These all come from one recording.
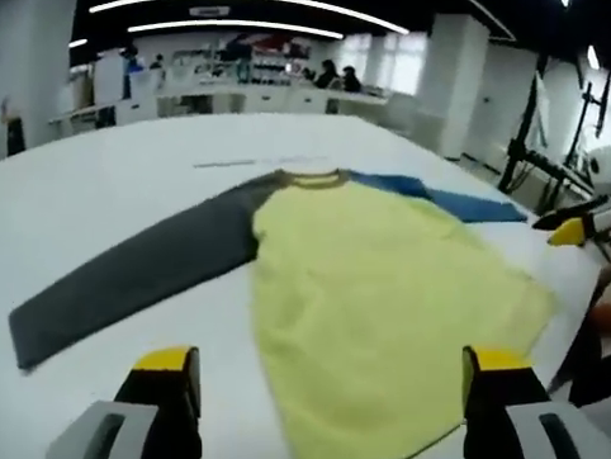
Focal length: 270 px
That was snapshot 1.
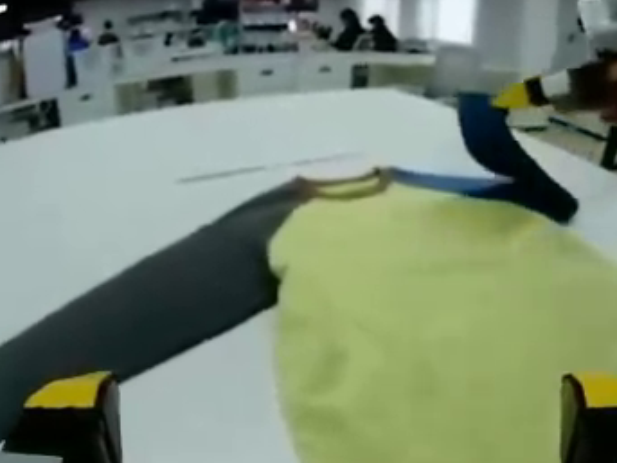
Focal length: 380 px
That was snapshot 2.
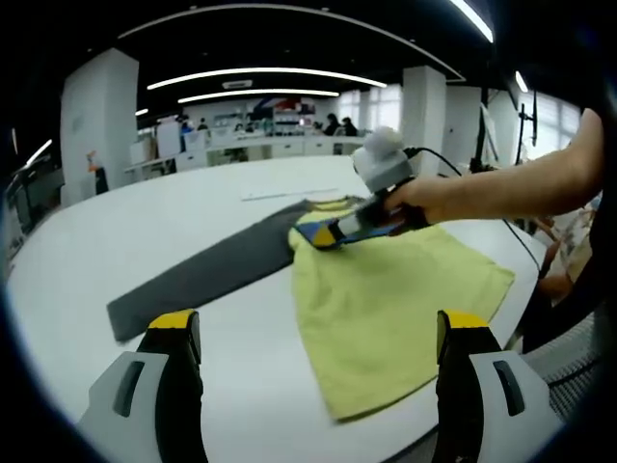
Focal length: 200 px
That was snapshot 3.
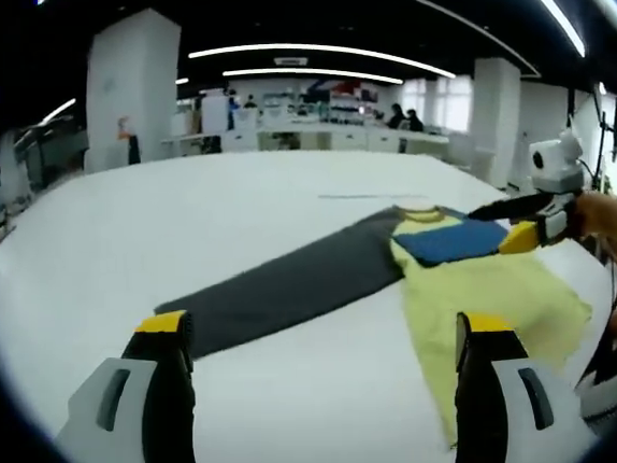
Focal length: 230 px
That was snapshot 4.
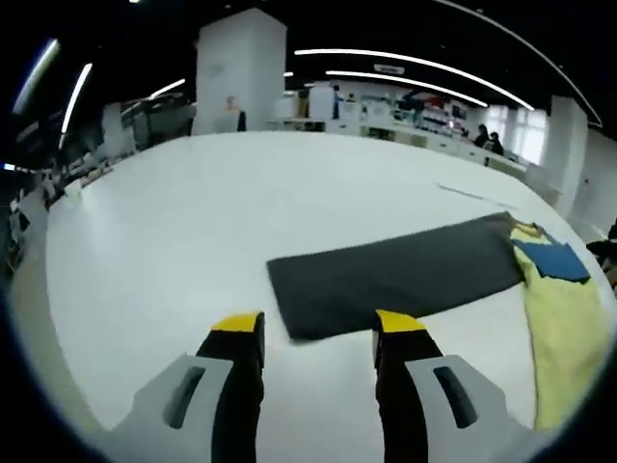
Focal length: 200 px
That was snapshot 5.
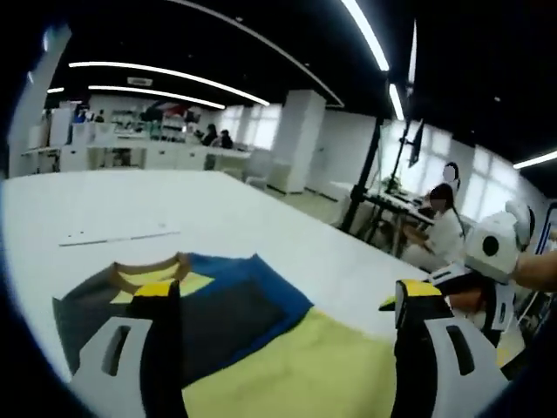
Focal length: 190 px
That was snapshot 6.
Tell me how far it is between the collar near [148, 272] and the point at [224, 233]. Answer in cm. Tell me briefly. approx 20.0 cm
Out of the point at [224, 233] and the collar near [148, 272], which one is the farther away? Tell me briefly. The point at [224, 233] is further away.
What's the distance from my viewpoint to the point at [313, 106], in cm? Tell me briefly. I'd say 398.7 cm.
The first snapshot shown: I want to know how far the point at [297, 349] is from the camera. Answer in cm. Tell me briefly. Estimated at 18.9 cm.
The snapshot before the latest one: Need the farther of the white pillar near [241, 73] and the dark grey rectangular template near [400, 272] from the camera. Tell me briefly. the white pillar
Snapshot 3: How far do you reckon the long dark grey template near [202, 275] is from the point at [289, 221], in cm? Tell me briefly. ~20.0 cm
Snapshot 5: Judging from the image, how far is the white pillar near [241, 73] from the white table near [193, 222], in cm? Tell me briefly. 270.7 cm
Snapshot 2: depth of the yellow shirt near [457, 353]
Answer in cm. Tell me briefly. Roughly 23.4 cm.
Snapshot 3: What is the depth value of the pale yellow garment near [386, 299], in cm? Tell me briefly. 23.2 cm, roughly.
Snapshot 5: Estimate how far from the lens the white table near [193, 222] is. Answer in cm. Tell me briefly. Maybe 25.1 cm.
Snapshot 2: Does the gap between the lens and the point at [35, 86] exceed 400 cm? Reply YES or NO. NO.
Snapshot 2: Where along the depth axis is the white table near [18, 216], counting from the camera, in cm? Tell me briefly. Roughly 43.1 cm.
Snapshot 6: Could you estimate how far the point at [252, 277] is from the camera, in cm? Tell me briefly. That's 27.5 cm.
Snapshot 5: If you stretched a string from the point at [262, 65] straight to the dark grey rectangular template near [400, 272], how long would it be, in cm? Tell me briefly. Approximately 307.2 cm.
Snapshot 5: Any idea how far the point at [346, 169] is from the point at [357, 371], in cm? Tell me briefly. Around 41.9 cm.
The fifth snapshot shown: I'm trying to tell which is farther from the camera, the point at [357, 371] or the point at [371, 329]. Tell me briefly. The point at [371, 329], I'd say.
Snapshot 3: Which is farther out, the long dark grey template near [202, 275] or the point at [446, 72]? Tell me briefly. Farther: the point at [446, 72]
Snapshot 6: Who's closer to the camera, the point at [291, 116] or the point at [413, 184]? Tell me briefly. The point at [413, 184] is nearer the lens.
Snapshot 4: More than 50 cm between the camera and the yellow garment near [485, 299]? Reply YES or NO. NO.
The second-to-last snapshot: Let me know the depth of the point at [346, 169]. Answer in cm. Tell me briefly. Estimated at 45.8 cm.
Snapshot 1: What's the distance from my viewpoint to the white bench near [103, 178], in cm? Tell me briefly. Approximately 41.7 cm.
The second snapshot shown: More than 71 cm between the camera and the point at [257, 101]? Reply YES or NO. YES.
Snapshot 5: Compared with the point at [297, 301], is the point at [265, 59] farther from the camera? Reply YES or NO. YES.
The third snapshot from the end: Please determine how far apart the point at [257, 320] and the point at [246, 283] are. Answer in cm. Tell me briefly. I get 6.1 cm.
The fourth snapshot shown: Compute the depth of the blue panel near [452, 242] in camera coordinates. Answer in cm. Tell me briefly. 34.5 cm from the camera.
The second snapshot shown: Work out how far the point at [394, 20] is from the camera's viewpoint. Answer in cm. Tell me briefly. 532.2 cm.
